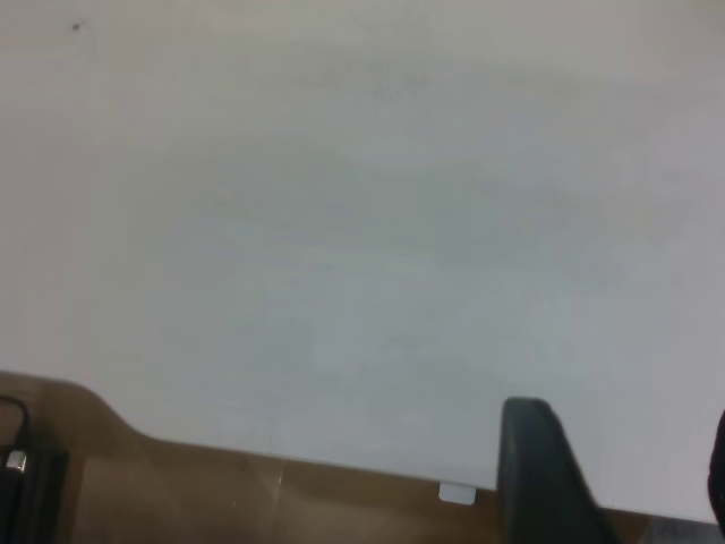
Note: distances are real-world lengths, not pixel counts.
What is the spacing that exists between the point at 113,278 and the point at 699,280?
36.2 centimetres

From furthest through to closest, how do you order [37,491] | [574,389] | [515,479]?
[37,491] → [574,389] → [515,479]

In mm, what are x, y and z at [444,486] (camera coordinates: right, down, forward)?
(55, 129, 428)

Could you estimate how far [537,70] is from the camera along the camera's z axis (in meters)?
0.47

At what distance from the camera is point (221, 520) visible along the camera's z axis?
1249 mm

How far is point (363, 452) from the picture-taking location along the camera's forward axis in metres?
0.40

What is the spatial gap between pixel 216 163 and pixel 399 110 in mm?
127

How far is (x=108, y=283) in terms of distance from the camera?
43.3 cm

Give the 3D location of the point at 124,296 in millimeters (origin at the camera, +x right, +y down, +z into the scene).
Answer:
(-144, 11, 430)

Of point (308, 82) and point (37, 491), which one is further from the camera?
point (37, 491)

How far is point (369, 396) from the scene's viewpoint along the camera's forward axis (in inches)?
16.12

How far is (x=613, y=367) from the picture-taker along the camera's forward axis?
0.41 metres

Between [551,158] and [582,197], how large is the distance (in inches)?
1.32

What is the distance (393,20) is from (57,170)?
0.25 meters

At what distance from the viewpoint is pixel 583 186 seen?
1.466 feet

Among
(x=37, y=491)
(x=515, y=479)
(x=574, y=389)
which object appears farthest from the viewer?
(x=37, y=491)

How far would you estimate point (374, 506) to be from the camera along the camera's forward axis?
1.25 meters

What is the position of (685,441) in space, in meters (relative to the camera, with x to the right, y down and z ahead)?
(0.189, 0.094, 0.400)

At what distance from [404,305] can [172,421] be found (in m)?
0.15

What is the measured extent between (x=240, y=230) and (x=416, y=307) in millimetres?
123

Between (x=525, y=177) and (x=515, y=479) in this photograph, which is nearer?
(x=515, y=479)

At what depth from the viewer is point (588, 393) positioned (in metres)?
0.41

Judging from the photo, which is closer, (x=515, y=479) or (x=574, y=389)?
(x=515, y=479)
